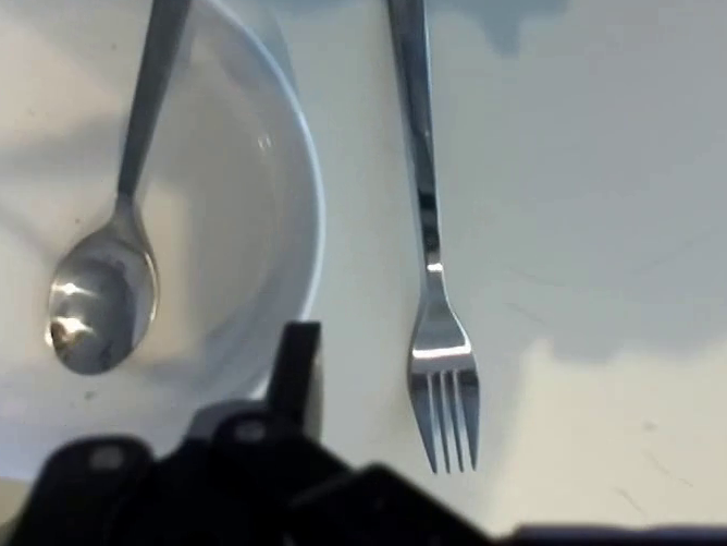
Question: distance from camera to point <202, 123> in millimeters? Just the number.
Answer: 288

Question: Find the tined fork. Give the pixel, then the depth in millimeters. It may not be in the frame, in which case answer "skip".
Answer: <430, 216>, 304 mm

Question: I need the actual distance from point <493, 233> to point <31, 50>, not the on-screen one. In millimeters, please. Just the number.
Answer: 180

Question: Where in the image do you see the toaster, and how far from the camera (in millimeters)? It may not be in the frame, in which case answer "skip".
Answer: skip

